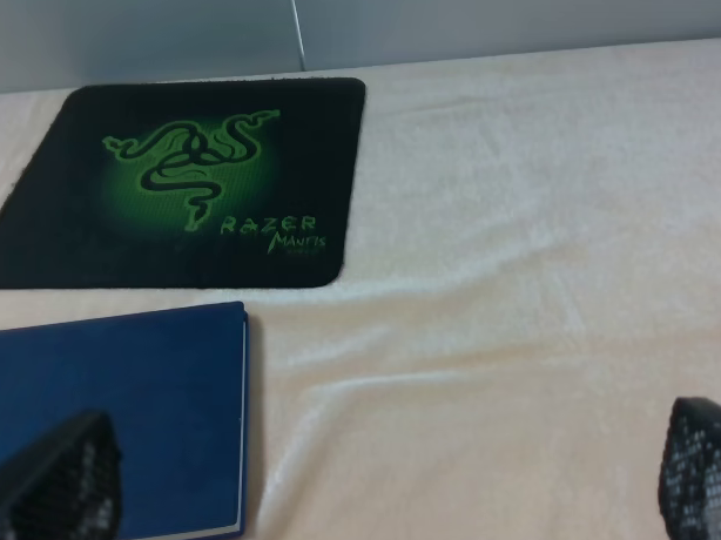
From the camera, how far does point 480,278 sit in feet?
1.582

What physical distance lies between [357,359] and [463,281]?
9.5cm

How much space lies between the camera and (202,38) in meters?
0.668

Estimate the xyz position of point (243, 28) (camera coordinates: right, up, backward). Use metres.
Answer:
(-0.108, 0.223, -0.661)

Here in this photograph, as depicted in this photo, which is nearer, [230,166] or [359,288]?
[359,288]

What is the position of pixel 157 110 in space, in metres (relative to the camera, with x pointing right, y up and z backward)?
(-0.188, 0.147, -0.662)

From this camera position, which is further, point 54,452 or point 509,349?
point 509,349

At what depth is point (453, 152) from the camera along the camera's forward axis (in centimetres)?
58.3

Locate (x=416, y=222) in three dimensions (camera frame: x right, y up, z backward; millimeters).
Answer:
(42, 36, -528)

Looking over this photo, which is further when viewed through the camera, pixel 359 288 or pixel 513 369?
pixel 359 288

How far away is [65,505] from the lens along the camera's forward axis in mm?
99

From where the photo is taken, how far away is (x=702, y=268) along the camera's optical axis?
471 millimetres

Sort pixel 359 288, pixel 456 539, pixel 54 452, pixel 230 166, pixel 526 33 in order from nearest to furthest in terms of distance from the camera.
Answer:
pixel 54 452, pixel 456 539, pixel 359 288, pixel 230 166, pixel 526 33

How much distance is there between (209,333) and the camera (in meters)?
0.449

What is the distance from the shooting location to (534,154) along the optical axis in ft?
1.873

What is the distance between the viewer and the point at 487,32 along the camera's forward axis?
26.09 inches

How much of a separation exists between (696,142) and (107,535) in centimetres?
56.0

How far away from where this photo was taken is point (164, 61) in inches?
27.05

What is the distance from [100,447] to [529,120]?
54.7cm

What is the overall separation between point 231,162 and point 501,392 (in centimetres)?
30.8

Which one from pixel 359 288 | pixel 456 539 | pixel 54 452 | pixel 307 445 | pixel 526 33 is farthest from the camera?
pixel 526 33

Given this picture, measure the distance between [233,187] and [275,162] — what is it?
0.043 metres

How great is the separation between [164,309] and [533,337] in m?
0.249
